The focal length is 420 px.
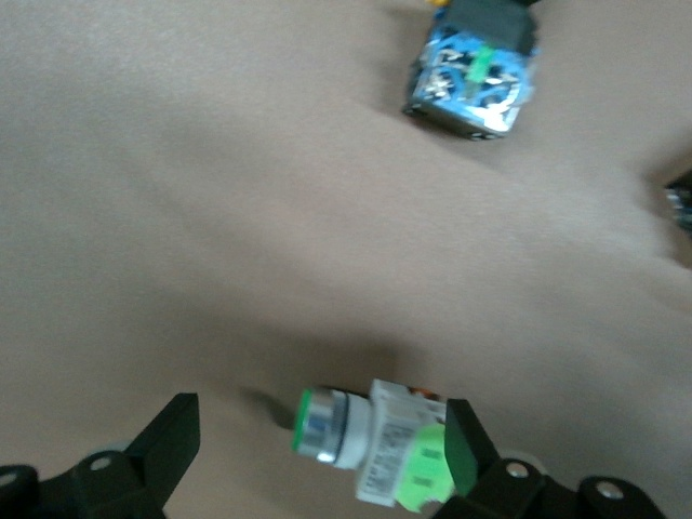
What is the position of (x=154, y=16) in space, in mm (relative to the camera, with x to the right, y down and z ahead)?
(-70, -88, 148)

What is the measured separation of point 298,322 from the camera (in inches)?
6.73

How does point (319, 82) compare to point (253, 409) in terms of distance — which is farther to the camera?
point (253, 409)

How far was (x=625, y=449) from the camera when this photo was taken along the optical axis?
0.625ft

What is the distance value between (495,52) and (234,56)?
0.299 feet

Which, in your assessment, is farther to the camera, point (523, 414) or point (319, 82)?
point (523, 414)

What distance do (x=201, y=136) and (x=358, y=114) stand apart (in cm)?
5.9

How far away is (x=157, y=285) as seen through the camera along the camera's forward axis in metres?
0.165

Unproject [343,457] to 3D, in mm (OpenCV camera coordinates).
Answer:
(-2, 71, 153)

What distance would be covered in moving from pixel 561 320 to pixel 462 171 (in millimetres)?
77

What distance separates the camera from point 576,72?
16.0cm

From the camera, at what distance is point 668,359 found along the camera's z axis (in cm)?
18.4

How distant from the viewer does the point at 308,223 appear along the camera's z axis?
164 mm

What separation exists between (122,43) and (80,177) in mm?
51

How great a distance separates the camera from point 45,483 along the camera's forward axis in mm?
102

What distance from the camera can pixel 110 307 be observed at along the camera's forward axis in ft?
0.542
